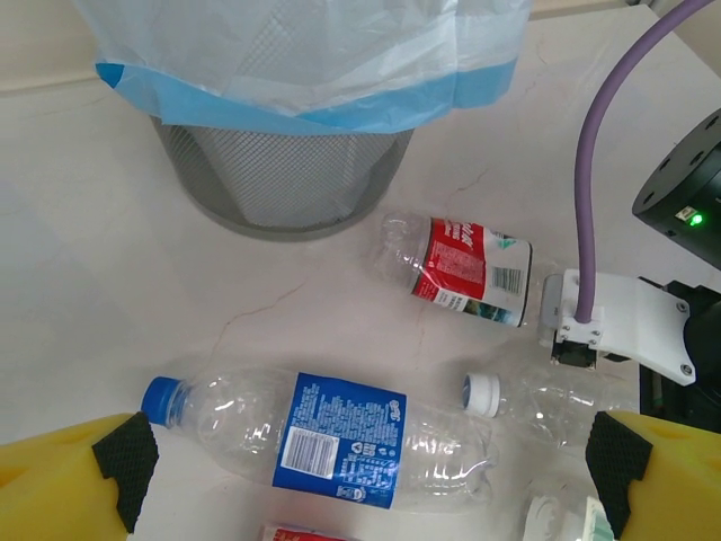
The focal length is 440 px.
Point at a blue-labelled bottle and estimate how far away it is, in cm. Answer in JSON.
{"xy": [338, 435], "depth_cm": 28.0}
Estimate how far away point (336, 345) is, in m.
0.350
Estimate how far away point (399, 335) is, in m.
0.361
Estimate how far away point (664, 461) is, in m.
0.071
